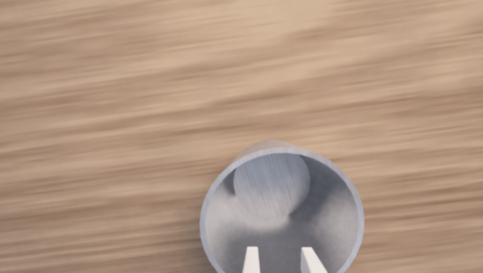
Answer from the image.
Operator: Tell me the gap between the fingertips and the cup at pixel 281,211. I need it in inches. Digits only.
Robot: 4.9
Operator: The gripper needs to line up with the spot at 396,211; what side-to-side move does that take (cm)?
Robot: right by 10.1
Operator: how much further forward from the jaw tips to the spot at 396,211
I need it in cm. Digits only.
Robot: 12.5
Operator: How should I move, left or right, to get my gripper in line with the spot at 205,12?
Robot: left
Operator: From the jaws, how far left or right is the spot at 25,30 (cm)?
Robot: left by 16.3
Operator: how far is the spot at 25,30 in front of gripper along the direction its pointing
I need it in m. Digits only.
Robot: 0.117
